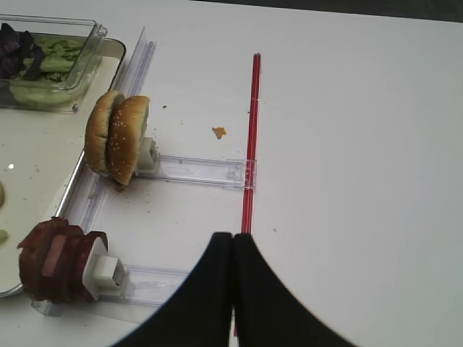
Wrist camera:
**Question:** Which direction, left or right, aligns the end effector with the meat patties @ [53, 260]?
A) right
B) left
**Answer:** B

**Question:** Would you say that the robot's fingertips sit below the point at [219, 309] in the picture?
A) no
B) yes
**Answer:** A

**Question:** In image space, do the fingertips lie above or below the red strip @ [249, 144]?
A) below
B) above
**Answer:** A

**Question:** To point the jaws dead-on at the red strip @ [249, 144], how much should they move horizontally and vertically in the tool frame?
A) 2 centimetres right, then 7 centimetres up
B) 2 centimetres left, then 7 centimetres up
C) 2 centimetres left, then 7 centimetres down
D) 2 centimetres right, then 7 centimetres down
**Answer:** D

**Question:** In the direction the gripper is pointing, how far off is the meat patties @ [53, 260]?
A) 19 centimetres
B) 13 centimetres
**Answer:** B

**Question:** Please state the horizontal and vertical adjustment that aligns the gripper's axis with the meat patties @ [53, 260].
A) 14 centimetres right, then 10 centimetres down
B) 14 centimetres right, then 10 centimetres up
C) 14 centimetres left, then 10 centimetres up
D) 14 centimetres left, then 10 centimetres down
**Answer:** D

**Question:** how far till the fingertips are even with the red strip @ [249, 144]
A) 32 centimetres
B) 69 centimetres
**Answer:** A

